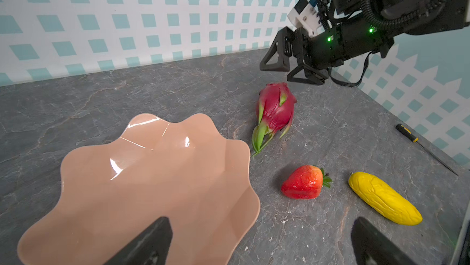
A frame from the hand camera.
Prompt: Grasp planning: width of the strawberry at (306, 180), in metres? Answer in a sentence.
Response: The breadth of the strawberry at (306, 180) is about 0.075 m.

Prompt: Compared to 0.02 m, is the yellow bumpy oblong fruit wider? Answer yes or no.
Response: yes

Prompt: I'd like to know the distance between the strawberry at (306, 180) and the yellow bumpy oblong fruit at (371, 188). In metres, please. Answer in a sentence.
Response: The yellow bumpy oblong fruit at (371, 188) lies at a distance from the strawberry at (306, 180) of about 0.138 m.

Prompt: The yellow bumpy oblong fruit is how far from the camera, in metres? Answer in a sentence.
Response: As far as I can tell, the yellow bumpy oblong fruit is 0.338 m from the camera.

